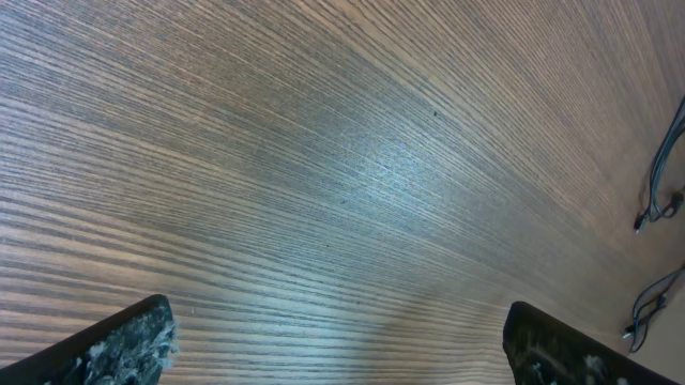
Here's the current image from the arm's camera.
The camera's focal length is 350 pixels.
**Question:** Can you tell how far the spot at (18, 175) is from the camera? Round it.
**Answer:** 0.13 meters.

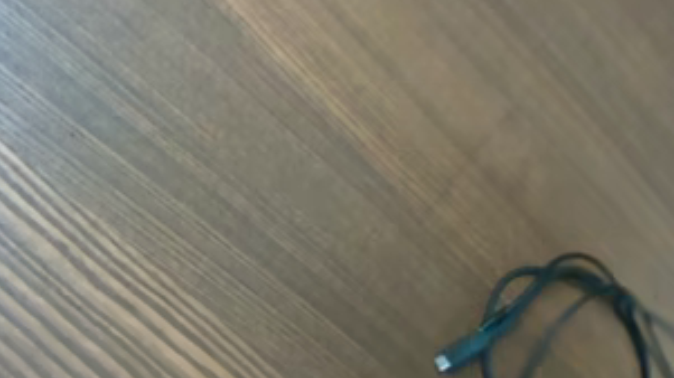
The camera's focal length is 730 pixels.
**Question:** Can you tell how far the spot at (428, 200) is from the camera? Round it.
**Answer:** 0.41 meters.

